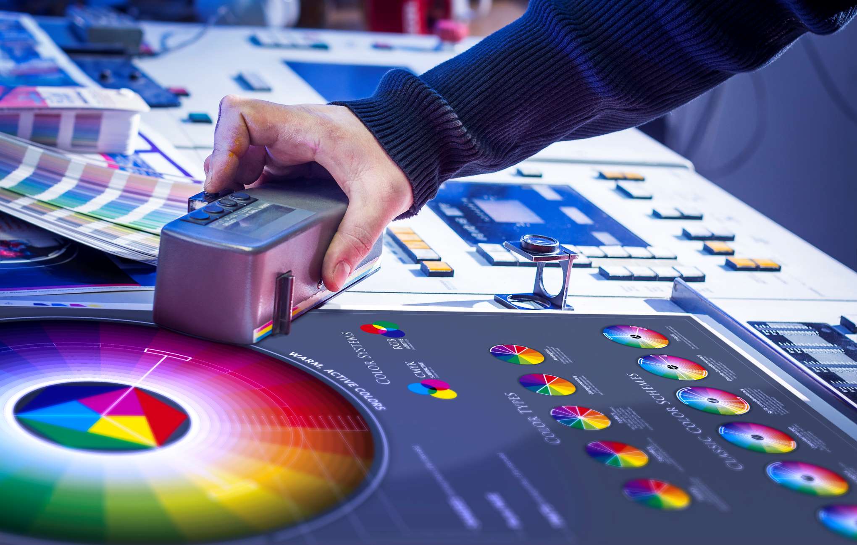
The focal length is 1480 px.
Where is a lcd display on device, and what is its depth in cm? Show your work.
Position in the image: (521, 214)
Edge pixels: (429, 202), (646, 243)
Size in pixels = √((646 - 429)² + (243 - 202)²) = 221 px
True size ≈ 22.0 cm
Distance from the camera = focal length · true size / size in pixels = 1480 · 22.0 / 221 = 147.3 cm
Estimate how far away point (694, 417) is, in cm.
102.3
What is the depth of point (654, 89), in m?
1.240
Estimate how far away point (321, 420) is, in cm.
96.3
